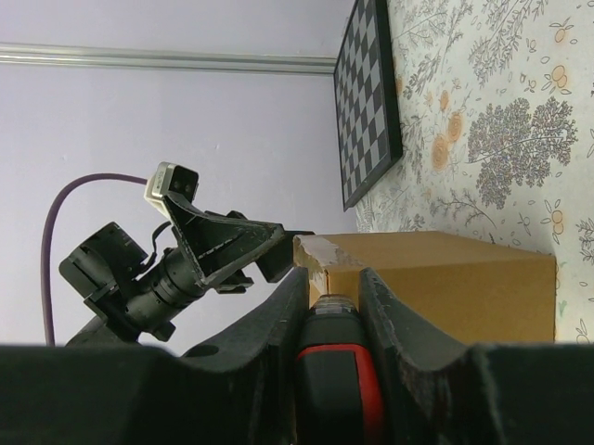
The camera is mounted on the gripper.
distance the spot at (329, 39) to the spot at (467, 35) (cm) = 59.9
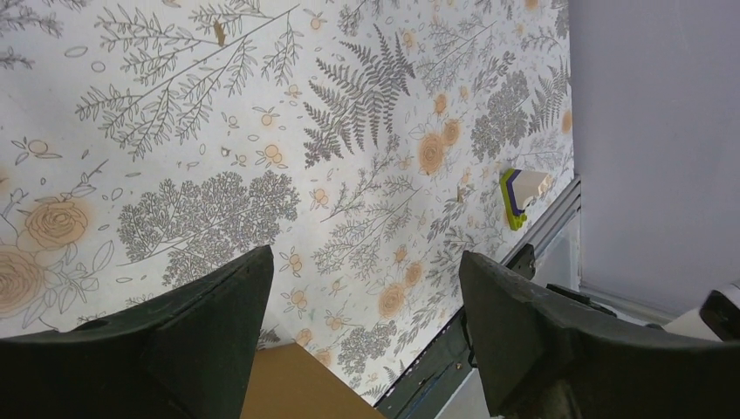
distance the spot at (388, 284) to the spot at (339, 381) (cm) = 14.6
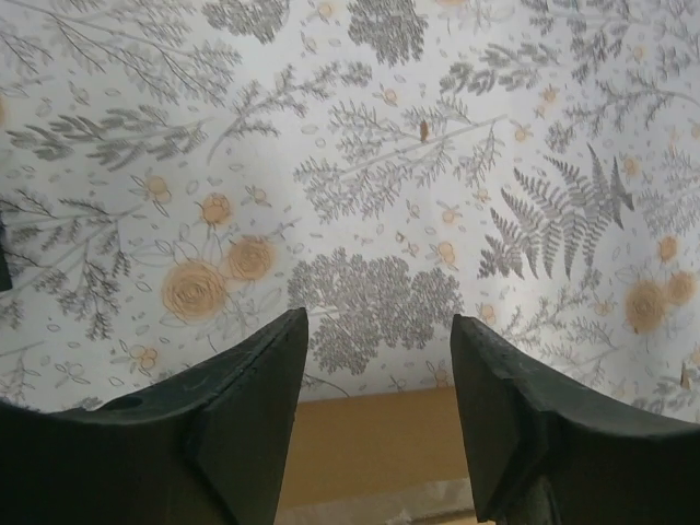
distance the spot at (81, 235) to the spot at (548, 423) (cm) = 30.9
